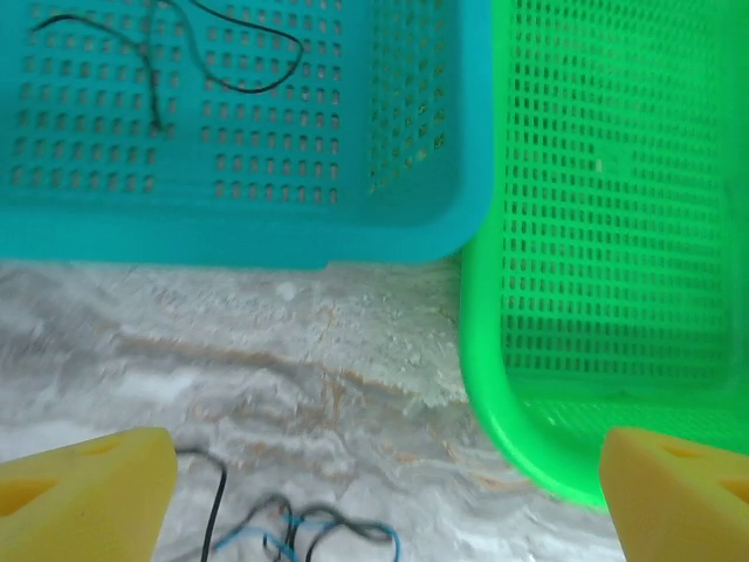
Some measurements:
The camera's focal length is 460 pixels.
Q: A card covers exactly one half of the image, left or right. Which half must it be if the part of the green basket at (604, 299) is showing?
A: left
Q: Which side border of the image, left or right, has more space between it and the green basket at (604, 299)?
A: left
